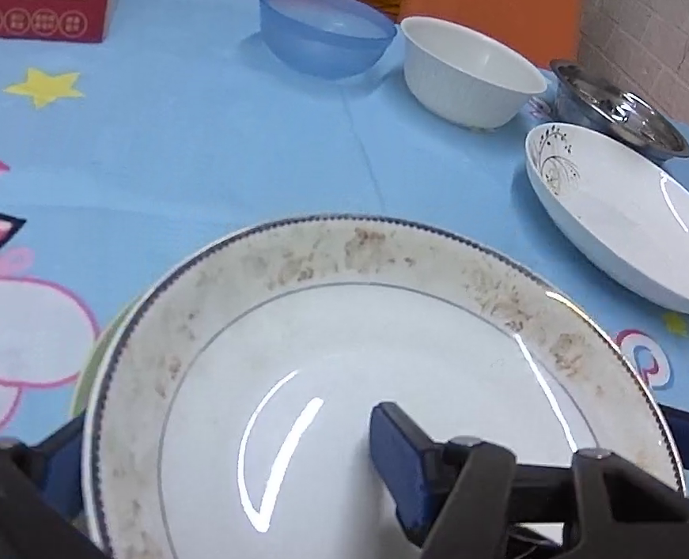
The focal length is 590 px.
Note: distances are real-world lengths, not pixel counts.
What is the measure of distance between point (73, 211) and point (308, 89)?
19.6cm

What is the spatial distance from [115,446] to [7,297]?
102mm

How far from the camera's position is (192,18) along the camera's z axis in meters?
0.417

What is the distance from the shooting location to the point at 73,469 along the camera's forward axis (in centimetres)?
11.0

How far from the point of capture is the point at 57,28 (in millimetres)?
330

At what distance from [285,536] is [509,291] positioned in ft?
0.364

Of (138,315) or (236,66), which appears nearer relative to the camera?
(138,315)

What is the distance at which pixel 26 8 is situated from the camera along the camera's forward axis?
0.312 m

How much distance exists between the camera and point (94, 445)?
4.36 inches

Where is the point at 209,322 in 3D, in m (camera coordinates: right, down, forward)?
(-0.037, 0.012, 0.161)

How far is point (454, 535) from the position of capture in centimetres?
7.4

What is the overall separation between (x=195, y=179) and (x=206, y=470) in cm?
16.5

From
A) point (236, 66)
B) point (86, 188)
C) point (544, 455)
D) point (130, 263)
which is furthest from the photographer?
point (236, 66)

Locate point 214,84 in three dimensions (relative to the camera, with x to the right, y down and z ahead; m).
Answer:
(-0.079, -0.121, 0.346)

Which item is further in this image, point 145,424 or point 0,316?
point 0,316

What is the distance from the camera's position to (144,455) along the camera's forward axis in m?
0.131

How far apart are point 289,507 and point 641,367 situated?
0.211m

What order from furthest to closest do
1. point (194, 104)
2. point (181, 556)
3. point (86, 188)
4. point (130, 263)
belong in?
1. point (194, 104)
2. point (86, 188)
3. point (130, 263)
4. point (181, 556)

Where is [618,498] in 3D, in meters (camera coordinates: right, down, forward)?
(0.048, 0.037, 0.089)

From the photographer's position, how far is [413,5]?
0.910m

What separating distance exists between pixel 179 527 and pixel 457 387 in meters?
0.101

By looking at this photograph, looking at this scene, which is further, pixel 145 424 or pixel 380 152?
pixel 380 152

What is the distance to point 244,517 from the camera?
0.141m
